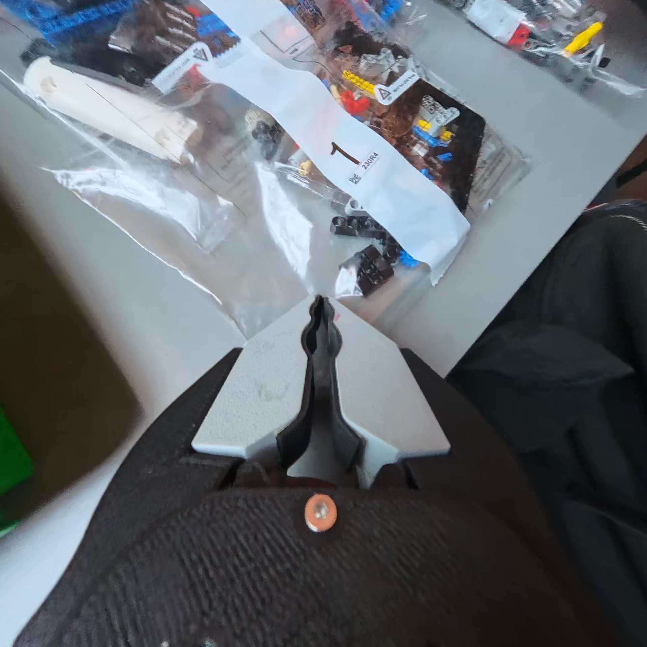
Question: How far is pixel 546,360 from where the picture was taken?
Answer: 15.1 centimeters

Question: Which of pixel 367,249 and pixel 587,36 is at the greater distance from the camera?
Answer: pixel 587,36

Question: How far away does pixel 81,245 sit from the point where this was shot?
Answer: 14.3 centimeters

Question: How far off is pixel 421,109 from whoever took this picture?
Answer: 17.2 centimeters

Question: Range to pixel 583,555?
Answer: 15.3 centimeters

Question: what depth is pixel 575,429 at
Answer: 16.3 centimeters

